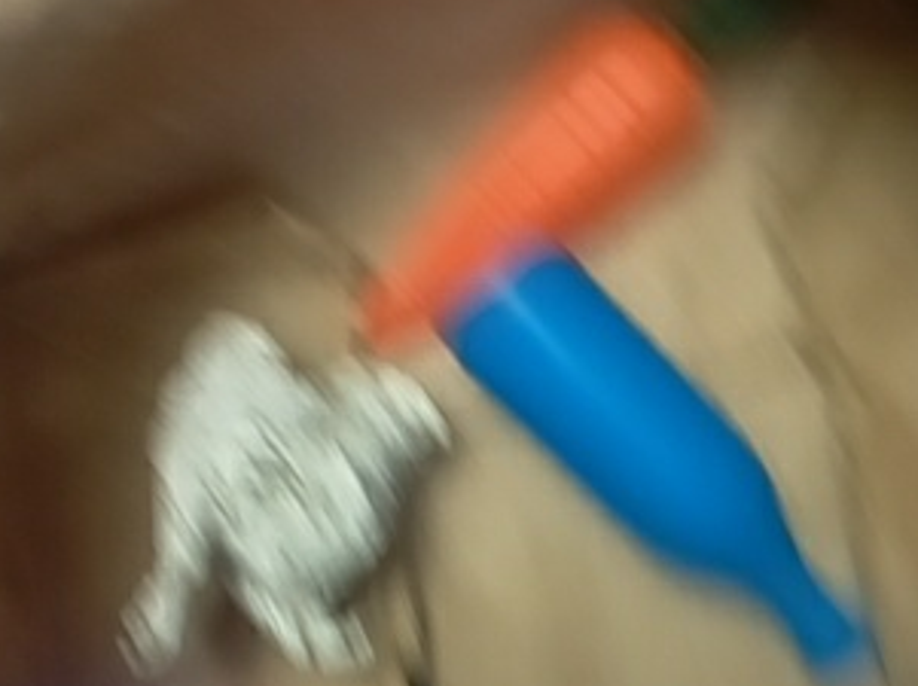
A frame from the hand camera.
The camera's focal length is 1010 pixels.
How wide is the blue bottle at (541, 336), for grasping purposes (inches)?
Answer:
Roughly 1.2 inches
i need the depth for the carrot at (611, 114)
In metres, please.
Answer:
Roughly 0.222 metres
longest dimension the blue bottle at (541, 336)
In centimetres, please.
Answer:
Roughly 11.9 centimetres
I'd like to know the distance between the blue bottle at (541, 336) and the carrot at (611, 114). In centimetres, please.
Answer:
Roughly 5.4 centimetres
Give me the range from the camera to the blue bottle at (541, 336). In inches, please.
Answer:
Roughly 8.2 inches
